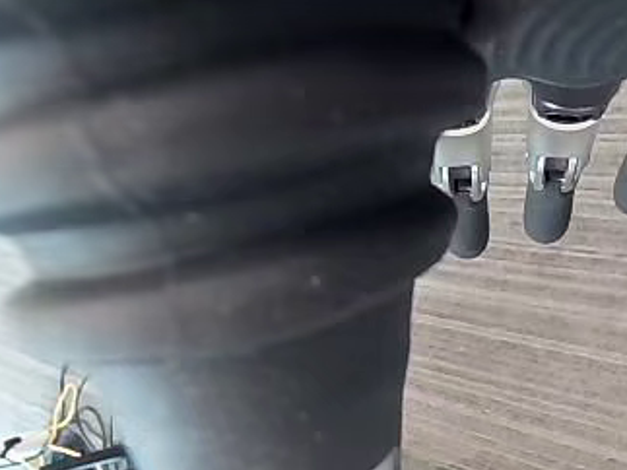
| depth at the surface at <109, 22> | 4.5 cm. |
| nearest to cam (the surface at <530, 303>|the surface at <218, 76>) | The surface at <218, 76>. |
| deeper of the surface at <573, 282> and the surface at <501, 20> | The surface at <573, 282>. |
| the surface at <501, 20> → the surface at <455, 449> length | 77.6 cm. |
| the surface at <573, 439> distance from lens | 64.5 cm. |
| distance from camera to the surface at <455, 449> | 75.9 cm. |
